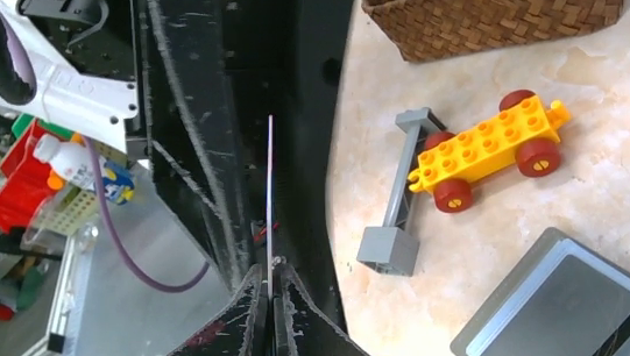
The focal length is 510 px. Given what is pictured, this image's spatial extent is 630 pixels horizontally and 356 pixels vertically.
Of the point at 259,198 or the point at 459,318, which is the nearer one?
the point at 259,198

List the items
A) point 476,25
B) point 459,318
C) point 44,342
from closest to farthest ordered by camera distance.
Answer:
point 459,318 → point 476,25 → point 44,342

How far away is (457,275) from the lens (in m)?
0.364

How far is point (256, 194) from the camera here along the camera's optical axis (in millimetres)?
159

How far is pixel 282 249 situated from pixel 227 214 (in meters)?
0.023

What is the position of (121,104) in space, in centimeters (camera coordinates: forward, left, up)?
(42.4, 16.5, 6.3)

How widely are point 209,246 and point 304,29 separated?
0.081 meters

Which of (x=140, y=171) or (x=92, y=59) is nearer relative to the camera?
(x=92, y=59)

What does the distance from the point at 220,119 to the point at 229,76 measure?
0.015m

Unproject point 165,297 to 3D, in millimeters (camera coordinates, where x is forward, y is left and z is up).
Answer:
(609, 186, -148)

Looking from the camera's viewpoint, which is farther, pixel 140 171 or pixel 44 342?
pixel 140 171

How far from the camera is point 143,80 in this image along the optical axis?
175mm

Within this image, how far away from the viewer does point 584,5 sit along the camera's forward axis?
36.7cm

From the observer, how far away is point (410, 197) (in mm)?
413

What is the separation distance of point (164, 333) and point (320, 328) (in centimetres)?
53.4

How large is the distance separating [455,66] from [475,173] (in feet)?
0.435

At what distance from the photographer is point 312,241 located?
0.539 feet

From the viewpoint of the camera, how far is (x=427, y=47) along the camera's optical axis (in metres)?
0.469

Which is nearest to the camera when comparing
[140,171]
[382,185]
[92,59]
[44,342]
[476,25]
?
[92,59]

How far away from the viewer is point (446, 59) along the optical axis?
1.568 ft

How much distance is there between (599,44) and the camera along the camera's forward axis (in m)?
0.376

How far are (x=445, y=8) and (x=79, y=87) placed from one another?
0.309 metres

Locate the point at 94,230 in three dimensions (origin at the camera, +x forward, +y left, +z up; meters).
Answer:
(0.872, 0.393, -0.094)
